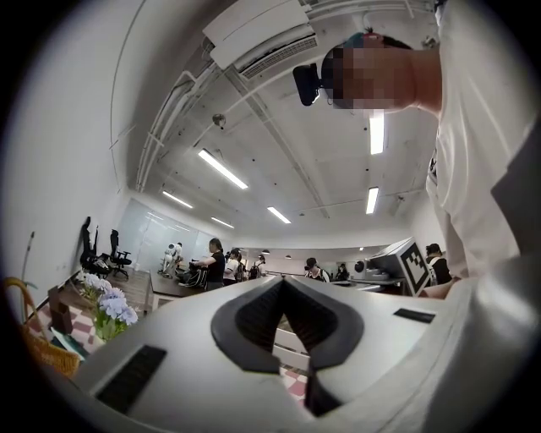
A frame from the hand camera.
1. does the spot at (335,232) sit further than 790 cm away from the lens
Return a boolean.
false
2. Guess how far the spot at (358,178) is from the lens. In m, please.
2.78
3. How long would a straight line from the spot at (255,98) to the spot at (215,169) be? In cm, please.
240
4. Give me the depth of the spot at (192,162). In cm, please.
309
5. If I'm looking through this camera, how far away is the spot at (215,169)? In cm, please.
328
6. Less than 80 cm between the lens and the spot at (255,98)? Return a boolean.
false
